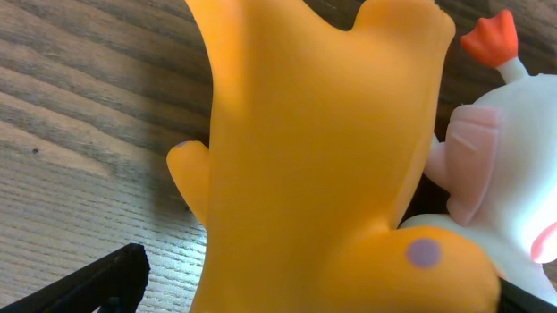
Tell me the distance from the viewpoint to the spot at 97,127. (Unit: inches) 4.7 in
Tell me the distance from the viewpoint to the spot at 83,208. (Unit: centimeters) 12.4 cm
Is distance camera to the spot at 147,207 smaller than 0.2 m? yep
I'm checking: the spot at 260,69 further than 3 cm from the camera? yep
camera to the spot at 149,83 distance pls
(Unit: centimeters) 11.7 cm
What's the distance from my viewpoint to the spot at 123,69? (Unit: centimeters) 11.5 cm
